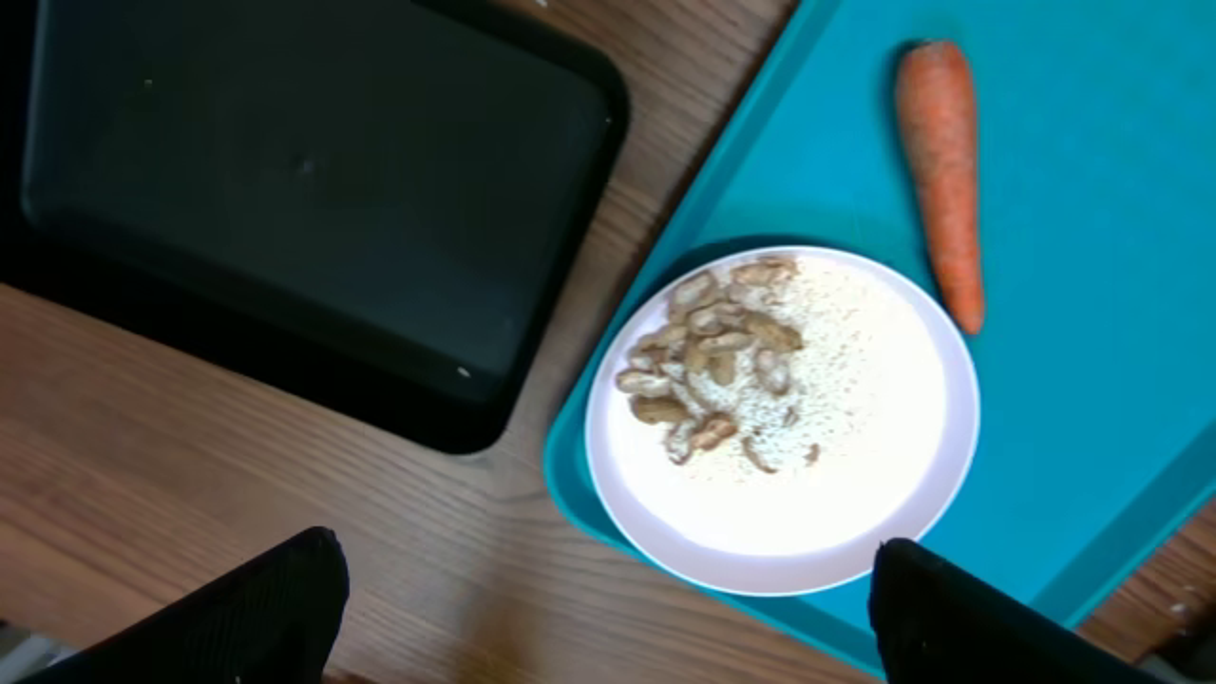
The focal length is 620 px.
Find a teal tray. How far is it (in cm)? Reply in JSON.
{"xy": [1091, 477], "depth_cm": 31.8}
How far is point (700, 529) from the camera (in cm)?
33.0
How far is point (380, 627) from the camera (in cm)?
37.5
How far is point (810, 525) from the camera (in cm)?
32.7
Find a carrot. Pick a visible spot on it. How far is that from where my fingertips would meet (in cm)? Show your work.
Where the fingertips would meet: at (603, 561), depth: about 9.5 cm
Carrot: at (935, 94), depth: about 23.9 cm
Ahead = object depth - fingertip depth = 23.9 - 9.5 = 14.4 cm
Right of the fingertips: about 12.8 cm
Down from the fingertips: about -13.1 cm
Total distance = sqrt(ahead^2 + right^2 + down^2) = sqrt(14.4^2 + 12.8^2 + (-13.1)^2) = 23.3 cm
